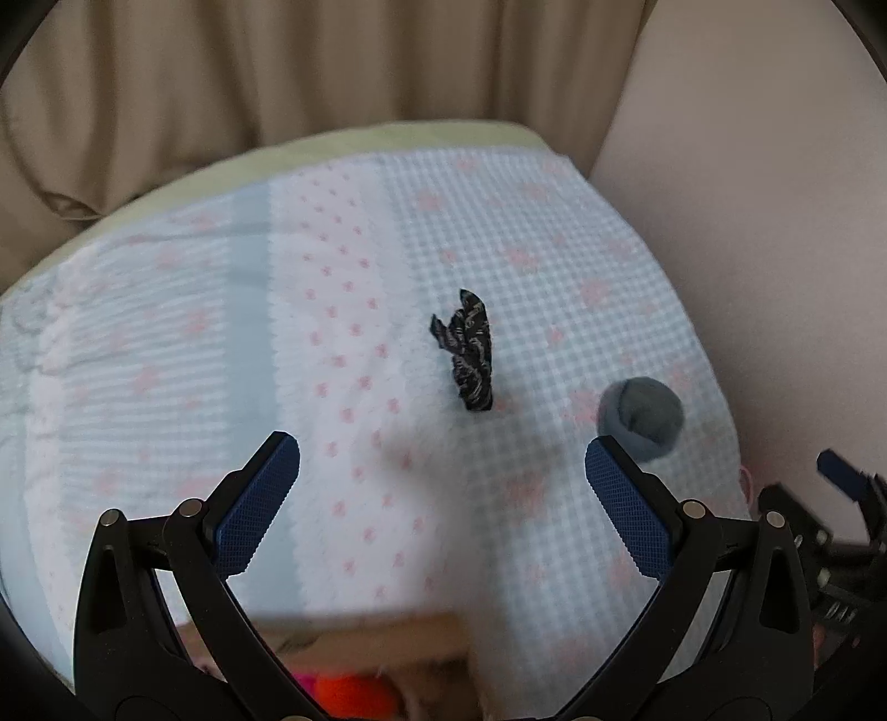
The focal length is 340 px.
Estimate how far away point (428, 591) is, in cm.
26.3
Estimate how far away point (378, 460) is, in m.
0.323
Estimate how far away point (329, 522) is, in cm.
28.8
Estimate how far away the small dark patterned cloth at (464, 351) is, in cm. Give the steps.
True span: about 11.2 cm
Edges: (455, 311), (478, 411)
Span in pixels = sqrt((478 - 455)^2 + (411 - 311)^2) = 103 px
Distance = focal length * true span / span in pixels = 340 * 11.2 / 103 = 37.0 cm
